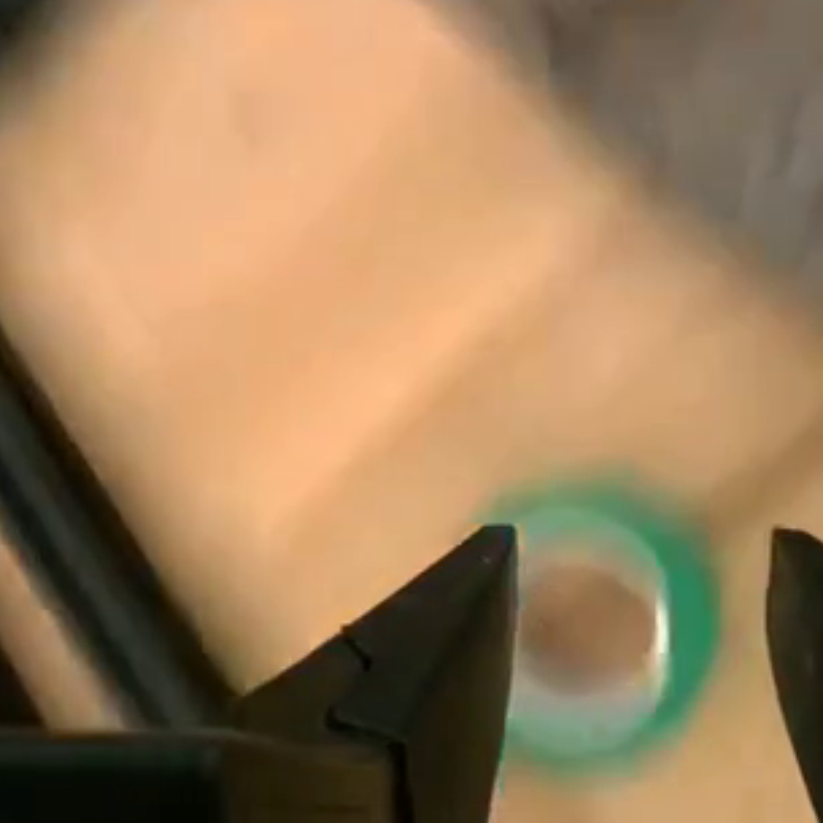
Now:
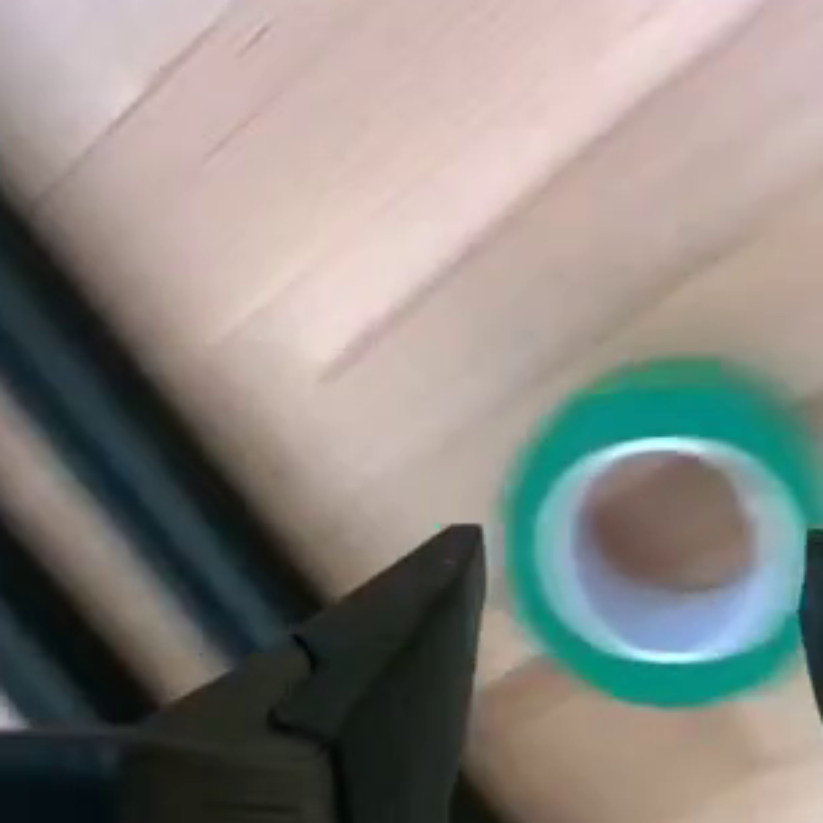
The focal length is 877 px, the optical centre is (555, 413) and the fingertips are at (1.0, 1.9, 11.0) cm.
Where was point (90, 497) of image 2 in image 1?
[69, 617]
